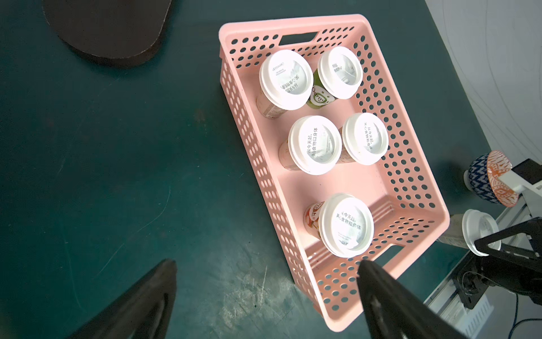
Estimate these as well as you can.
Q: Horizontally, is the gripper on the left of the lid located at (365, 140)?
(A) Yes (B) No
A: (A) Yes
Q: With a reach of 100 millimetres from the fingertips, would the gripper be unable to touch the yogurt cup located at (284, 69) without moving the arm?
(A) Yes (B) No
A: (A) Yes
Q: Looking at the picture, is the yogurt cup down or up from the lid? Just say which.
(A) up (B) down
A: (A) up
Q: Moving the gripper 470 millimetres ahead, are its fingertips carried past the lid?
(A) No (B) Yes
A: (B) Yes
